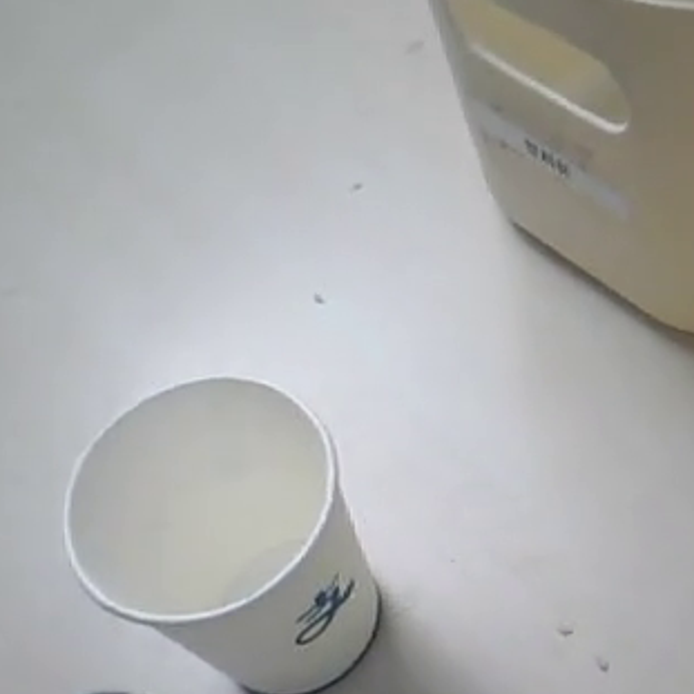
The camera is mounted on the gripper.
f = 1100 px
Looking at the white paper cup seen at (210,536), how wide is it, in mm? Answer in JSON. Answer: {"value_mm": 94}
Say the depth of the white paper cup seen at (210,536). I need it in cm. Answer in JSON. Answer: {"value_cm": 35.1}
